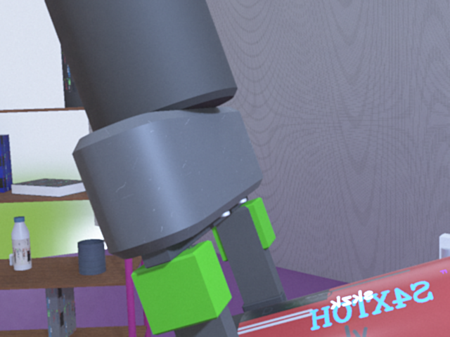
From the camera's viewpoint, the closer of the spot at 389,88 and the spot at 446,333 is the spot at 446,333.
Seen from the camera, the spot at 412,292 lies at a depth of twenty-four centimetres.
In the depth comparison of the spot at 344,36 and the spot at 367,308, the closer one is the spot at 367,308.
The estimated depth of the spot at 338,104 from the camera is three hundred fifty-nine centimetres.
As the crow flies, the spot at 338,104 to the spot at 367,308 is three hundred forty-three centimetres.
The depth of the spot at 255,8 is three hundred ninety-seven centimetres.
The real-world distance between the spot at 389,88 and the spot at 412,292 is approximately three hundred twenty-five centimetres.
